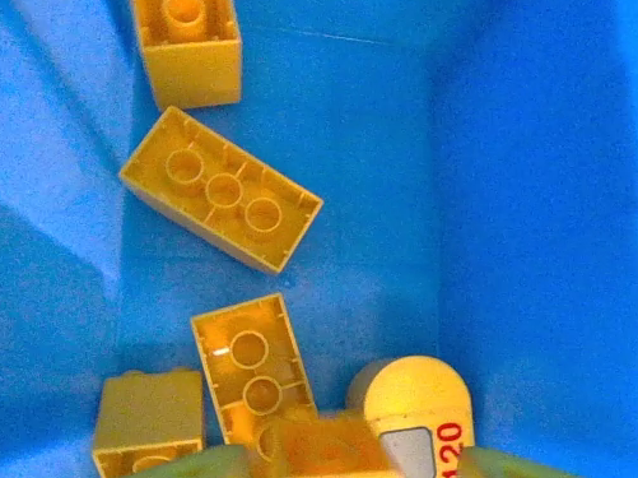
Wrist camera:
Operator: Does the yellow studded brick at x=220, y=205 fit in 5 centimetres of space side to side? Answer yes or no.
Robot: Yes
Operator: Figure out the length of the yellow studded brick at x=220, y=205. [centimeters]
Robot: 6
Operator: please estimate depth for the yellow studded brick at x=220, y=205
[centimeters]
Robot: 17
